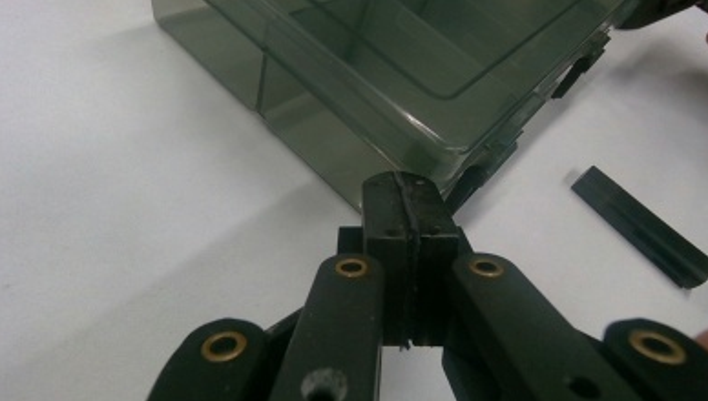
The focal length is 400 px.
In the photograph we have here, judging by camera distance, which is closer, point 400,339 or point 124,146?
point 400,339

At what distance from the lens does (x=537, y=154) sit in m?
0.183

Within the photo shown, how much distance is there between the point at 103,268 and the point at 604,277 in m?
0.171

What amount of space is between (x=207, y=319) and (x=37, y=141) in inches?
2.91

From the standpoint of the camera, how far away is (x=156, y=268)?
0.344 feet

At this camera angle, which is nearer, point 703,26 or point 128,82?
point 128,82

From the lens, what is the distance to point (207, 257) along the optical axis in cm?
11.0

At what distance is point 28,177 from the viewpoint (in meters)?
0.108

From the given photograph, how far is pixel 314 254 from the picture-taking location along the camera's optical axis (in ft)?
0.396

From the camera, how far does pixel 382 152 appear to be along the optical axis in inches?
4.20

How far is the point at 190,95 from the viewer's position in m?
0.140

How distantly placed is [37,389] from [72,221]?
0.136 ft

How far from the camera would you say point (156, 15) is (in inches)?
5.97

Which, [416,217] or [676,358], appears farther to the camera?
[416,217]

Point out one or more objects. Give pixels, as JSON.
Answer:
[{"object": "box", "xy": [396, 64]}]

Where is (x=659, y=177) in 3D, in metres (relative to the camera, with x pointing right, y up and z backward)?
(0.160, 0.012, -0.205)

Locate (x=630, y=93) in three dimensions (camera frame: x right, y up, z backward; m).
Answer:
(0.174, 0.067, -0.247)

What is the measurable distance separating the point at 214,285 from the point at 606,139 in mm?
208
